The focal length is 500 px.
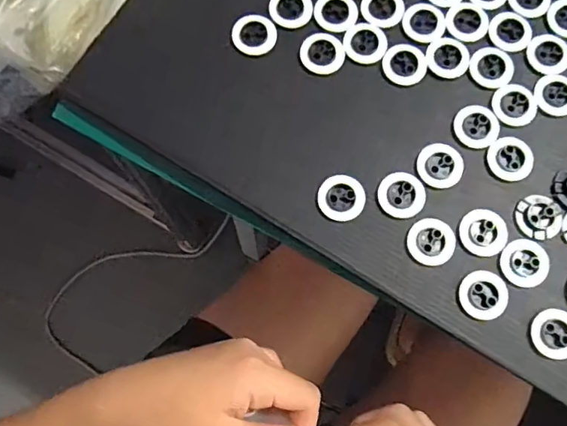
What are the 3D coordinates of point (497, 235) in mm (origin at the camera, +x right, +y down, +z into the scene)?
(129, 14, 300)

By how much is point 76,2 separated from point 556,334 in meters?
0.363

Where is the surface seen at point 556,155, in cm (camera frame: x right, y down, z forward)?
(17.1, -3.5, 31.5)

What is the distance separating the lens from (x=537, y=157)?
31.4 cm

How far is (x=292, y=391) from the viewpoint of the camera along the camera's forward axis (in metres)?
0.260

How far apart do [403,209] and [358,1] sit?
0.143 m

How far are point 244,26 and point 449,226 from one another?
181mm

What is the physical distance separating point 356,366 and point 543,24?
0.361 metres

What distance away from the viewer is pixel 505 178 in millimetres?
311

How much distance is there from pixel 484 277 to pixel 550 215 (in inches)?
2.27

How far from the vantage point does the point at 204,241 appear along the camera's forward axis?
41.83 inches

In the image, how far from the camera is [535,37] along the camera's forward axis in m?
0.333

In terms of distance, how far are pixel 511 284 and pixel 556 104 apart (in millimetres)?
120

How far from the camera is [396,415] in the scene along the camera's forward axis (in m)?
0.265

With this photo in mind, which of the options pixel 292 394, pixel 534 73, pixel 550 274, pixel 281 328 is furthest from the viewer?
pixel 281 328

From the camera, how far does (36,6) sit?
0.335m

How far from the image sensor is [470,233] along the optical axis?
0.987ft

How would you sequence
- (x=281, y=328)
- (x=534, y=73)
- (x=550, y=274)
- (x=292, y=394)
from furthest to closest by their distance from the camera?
(x=281, y=328) → (x=534, y=73) → (x=550, y=274) → (x=292, y=394)

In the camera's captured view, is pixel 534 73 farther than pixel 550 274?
Yes

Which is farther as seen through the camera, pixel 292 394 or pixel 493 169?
pixel 493 169

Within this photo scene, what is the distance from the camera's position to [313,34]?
330mm

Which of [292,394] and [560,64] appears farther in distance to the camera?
[560,64]

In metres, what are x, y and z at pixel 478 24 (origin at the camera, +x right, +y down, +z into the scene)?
(0.128, -0.122, 0.335)
